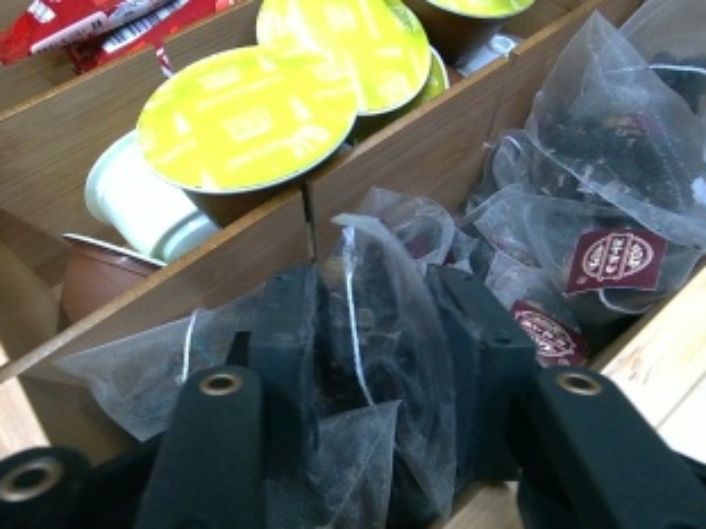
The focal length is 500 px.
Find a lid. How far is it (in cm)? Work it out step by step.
Position in the image: (248, 119)
Endpoints: (144, 152), (351, 84)
Apparent size = sqrt((351 - 144)^2 + (152 - 84)^2) = 218 px
Real size ≈ 5.1 cm
Distance = focal length * real size / apparent size = 500 * 5.1 / 218 = 11.7 cm
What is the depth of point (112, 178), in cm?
14.2
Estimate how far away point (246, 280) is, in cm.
11.7
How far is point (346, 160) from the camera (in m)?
0.11
